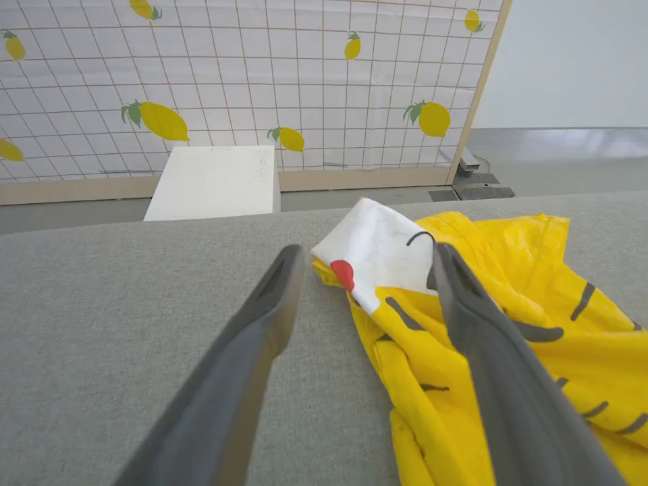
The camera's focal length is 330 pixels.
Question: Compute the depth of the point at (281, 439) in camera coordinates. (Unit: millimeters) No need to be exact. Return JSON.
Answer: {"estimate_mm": 171}

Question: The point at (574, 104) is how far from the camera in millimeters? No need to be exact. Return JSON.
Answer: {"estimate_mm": 921}

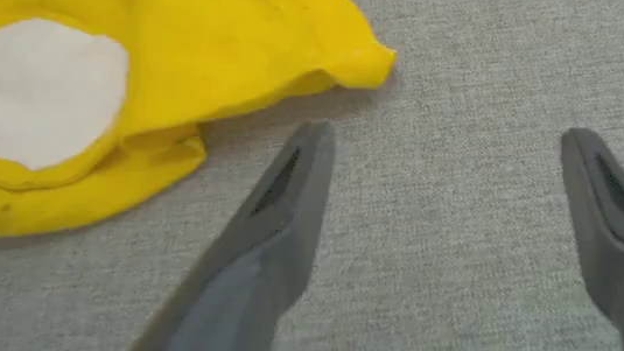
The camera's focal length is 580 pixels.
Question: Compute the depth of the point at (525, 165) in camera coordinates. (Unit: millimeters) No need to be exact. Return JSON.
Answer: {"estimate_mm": 141}

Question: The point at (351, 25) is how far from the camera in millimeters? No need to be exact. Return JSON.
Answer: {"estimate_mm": 174}

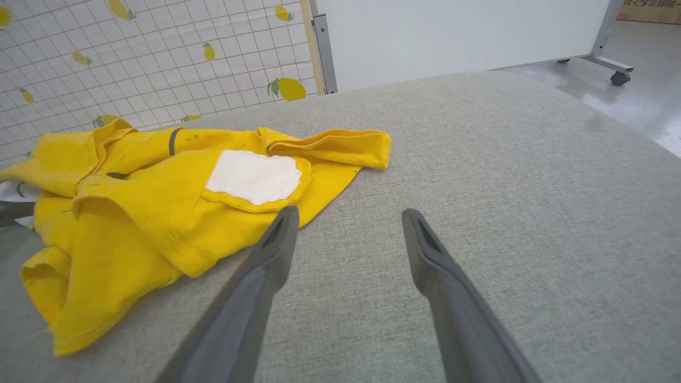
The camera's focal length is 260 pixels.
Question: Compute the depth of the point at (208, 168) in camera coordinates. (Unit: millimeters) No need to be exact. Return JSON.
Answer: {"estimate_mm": 181}

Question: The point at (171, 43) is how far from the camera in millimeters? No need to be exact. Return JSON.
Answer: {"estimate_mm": 709}

